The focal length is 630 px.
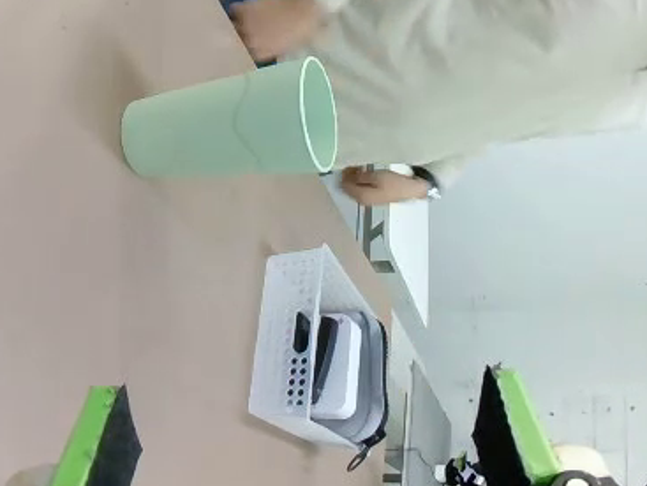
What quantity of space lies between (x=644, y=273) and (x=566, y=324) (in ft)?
1.79

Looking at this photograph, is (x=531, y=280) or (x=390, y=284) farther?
(x=531, y=280)

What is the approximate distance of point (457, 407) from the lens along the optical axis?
356.0 centimetres

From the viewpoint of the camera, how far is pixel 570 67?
0.82 metres

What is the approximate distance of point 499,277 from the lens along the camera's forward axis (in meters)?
3.51

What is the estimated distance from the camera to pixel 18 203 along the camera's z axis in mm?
374

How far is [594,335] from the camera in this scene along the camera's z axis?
3.36m

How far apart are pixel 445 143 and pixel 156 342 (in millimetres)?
592

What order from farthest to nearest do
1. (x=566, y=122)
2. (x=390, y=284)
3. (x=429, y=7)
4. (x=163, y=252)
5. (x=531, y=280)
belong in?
(x=531, y=280) → (x=390, y=284) → (x=566, y=122) → (x=429, y=7) → (x=163, y=252)

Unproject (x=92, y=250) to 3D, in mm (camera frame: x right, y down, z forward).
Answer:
(-170, 7, 447)

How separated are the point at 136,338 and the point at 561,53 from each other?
2.172ft

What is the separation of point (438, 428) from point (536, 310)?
1.29m

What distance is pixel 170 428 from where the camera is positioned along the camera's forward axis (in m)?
0.53

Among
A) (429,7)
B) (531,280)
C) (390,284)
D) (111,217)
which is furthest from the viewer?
(531,280)

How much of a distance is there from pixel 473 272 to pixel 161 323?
3.15 metres

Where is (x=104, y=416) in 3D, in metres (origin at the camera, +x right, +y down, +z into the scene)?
(-0.044, 0.036, 0.121)

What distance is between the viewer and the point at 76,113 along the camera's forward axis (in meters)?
0.43

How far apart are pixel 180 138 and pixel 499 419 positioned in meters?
0.39

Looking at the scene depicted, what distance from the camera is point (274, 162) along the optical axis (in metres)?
0.46

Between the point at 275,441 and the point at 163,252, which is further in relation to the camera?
the point at 275,441

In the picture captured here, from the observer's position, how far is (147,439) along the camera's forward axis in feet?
1.62

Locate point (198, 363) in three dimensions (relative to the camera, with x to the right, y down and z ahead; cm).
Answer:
(-11.7, 11.4, 58.4)
